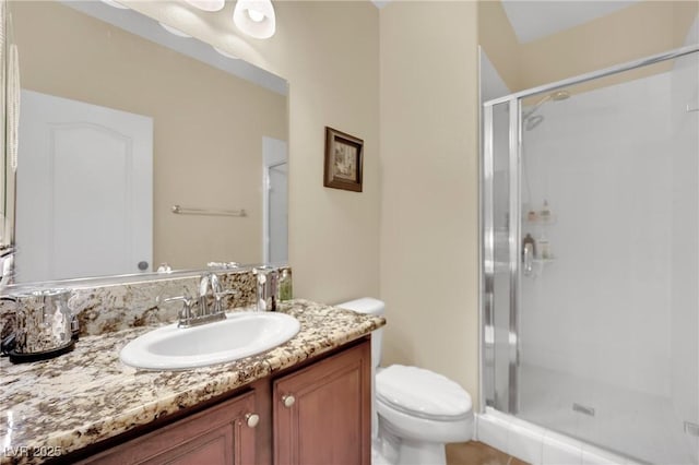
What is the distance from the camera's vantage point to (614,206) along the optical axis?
1.99m

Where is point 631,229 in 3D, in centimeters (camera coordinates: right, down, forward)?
(179, -2, 193)

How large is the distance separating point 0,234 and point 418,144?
5.83ft

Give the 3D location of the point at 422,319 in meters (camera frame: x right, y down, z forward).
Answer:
(0.45, 0.53, 1.87)

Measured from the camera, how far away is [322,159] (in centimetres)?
160

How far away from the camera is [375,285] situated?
78.7 inches

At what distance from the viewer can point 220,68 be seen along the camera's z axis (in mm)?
1202

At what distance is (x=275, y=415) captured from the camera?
76 cm

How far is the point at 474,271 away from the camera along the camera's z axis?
1.65 m

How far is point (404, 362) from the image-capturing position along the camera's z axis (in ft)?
6.37

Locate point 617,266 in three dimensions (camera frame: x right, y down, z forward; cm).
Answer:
(175, 22, 198)

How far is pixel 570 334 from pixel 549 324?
132mm

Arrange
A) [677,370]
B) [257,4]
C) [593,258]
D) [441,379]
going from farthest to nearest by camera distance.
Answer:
[593,258], [677,370], [441,379], [257,4]

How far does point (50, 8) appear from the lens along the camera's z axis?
2.80 ft

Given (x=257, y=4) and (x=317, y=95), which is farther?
(x=317, y=95)

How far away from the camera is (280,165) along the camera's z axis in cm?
140

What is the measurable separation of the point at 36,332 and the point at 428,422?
4.21 ft

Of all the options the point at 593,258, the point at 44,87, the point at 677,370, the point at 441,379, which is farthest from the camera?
the point at 593,258

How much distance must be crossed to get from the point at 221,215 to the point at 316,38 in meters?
1.06

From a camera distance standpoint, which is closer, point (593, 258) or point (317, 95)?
point (317, 95)

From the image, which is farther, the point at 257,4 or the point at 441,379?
the point at 441,379

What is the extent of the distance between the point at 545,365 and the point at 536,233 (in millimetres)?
946

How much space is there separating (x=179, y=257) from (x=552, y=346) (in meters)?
2.43
